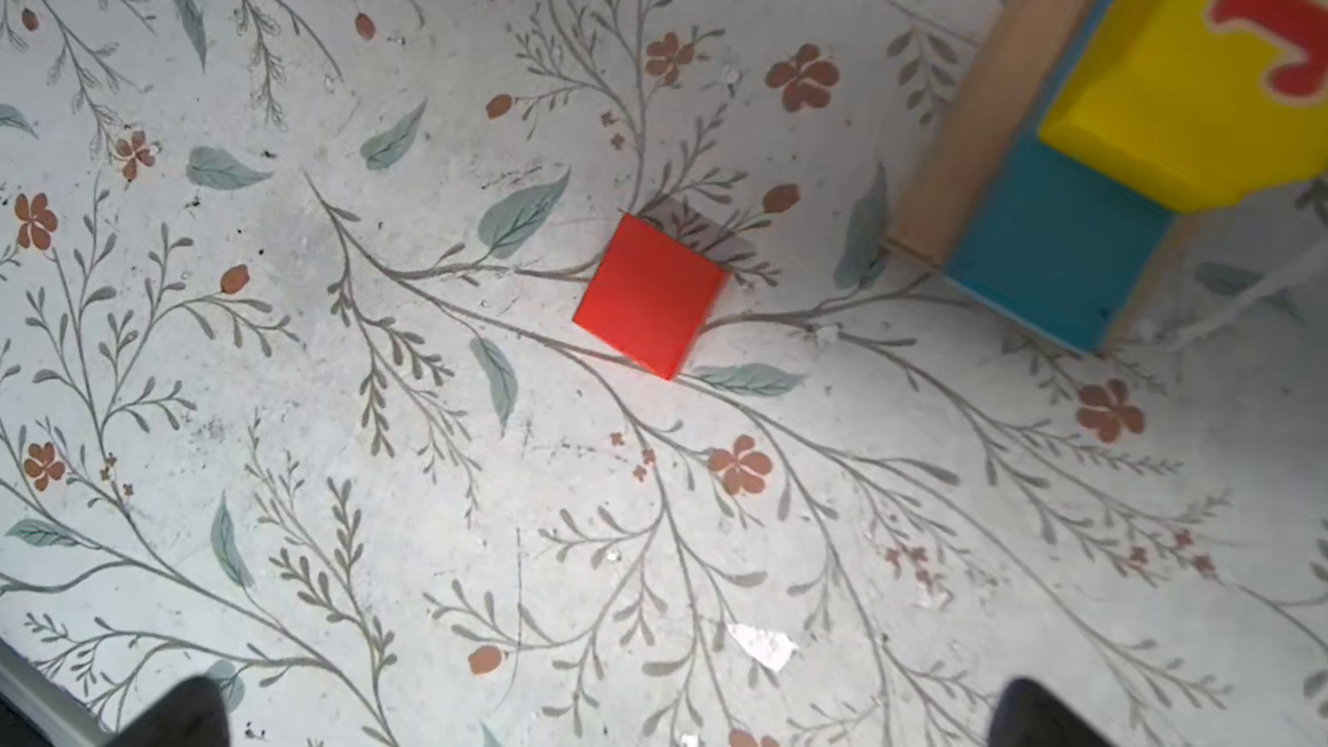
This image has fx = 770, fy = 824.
Question: Which way, right or left, is the wrong direction to pan the camera to centre the yellow cube at (1248, 53)?
Answer: left

Question: A robot must accept the correct claim about distance to the camera. Which does it accept: the yellow cube at (1248, 53) is nearer or the red cube at (645, 306) is nearer?
Answer: the yellow cube is nearer

Question: Which direction should the red cube at (645, 306) be pushed, away from the camera or toward the camera, so it ends up the same distance from the lens as the yellow cube at (1248, 53)?
Answer: toward the camera

Question: Pushing the yellow cube at (1248, 53) from its right side in the image, would it travel toward the edge or the middle of the photo?
Answer: the middle

